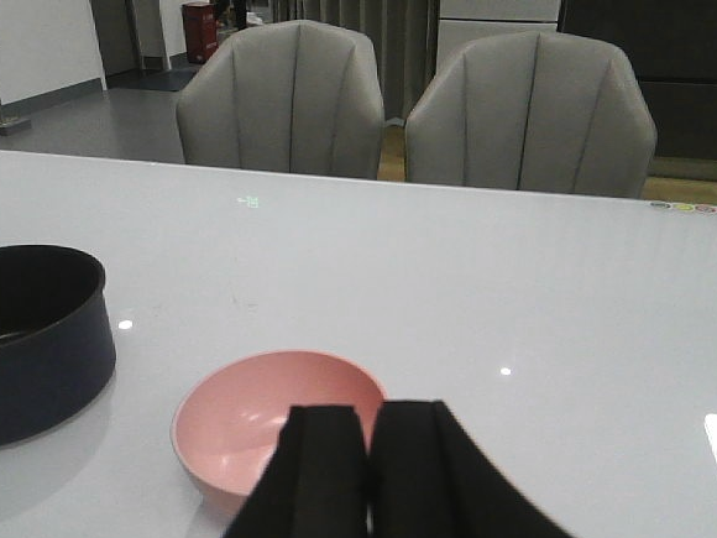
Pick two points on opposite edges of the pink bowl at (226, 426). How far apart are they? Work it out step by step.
Real size ≈ 12.8 cm
Edges: (183, 464), (363, 369)
Size in the image = sqrt((363 - 183)^2 + (464 - 369)^2) = 204 px
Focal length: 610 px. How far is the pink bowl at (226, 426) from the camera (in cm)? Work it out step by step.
Distance = focal length * real size / size in the image = 610 * 12.8 / 204 = 38.3 cm
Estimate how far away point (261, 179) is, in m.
0.933
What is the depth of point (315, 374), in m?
0.428
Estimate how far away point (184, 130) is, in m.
1.348
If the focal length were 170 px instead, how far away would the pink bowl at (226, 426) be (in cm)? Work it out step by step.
Distance = focal length * real size / size in the image = 170 * 12.8 / 204 = 10.7 cm
